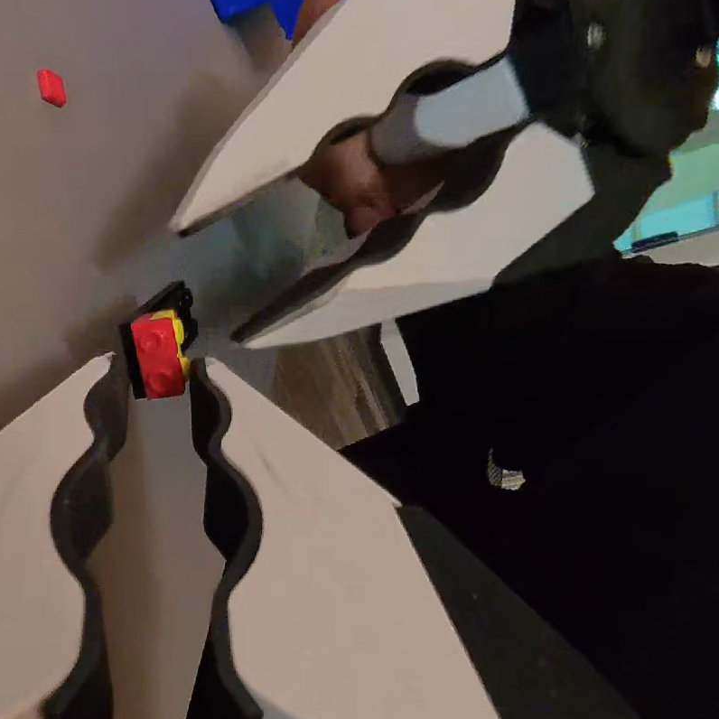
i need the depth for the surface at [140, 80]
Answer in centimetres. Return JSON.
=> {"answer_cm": 25.6}
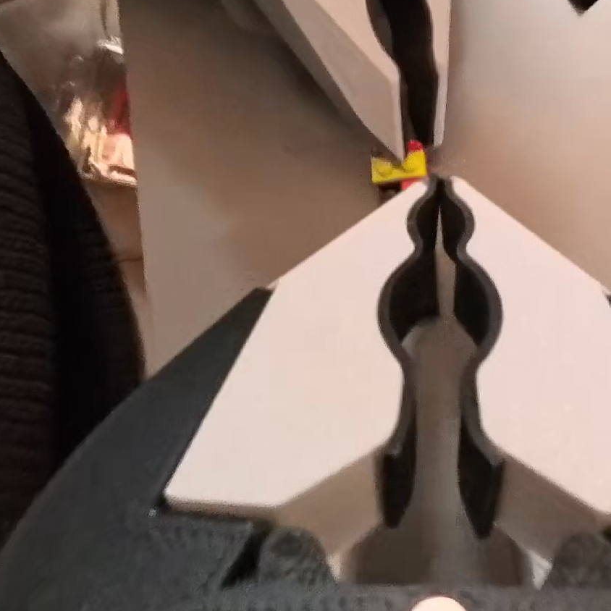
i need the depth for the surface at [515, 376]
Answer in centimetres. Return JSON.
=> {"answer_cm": 7.7}
